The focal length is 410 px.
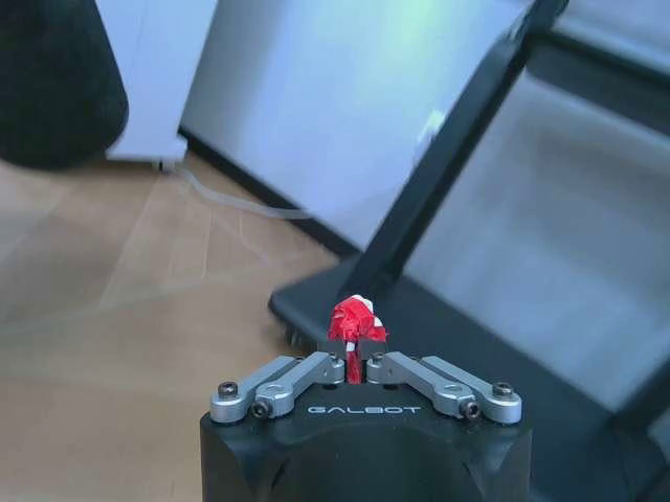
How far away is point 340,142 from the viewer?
3.475 ft

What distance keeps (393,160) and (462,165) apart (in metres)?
0.229

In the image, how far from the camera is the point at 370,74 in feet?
3.259

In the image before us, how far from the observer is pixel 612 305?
817 millimetres

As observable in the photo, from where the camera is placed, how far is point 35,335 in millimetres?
486

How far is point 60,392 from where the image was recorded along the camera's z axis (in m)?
0.440

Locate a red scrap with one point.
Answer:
(357,319)

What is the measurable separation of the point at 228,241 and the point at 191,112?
608mm

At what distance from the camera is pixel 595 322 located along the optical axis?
0.836 metres

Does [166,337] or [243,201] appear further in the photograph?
[243,201]

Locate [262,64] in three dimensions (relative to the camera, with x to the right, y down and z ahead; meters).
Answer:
(-0.186, -0.533, 1.142)

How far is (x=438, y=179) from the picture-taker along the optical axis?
2.146ft

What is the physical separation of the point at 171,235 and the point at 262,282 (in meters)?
0.205

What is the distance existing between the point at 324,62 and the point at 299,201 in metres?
0.366

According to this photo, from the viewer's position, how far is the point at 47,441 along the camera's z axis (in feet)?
1.287

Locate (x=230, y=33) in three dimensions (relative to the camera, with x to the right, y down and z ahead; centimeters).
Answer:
(-28.3, -63.9, 117.8)

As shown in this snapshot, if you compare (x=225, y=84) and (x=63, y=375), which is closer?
(x=63, y=375)

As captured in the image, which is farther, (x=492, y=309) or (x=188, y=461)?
(x=492, y=309)
